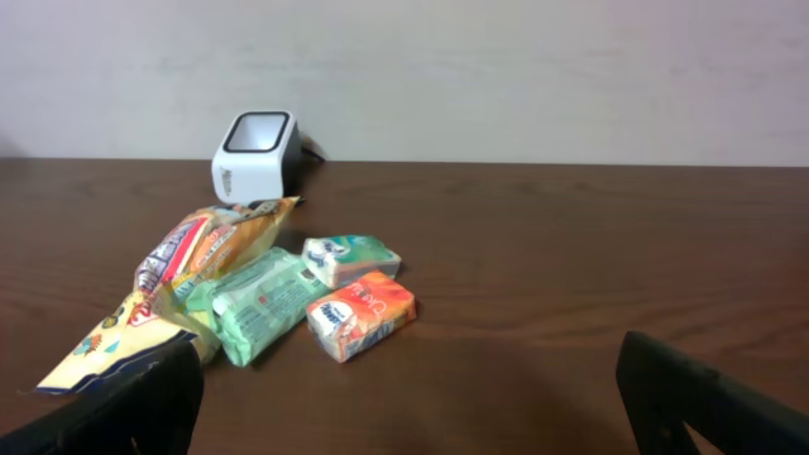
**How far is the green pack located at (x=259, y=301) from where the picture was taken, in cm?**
30.7cm from the camera.

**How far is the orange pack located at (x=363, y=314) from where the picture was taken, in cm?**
29.9cm from the camera.

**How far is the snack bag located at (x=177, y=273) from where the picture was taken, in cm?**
30.9cm from the camera.

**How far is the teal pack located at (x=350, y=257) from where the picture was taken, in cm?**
33.9cm from the camera.

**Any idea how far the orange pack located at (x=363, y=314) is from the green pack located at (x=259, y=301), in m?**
Best guess: 0.079m.

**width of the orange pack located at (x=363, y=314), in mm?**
I'd put it at 50mm.

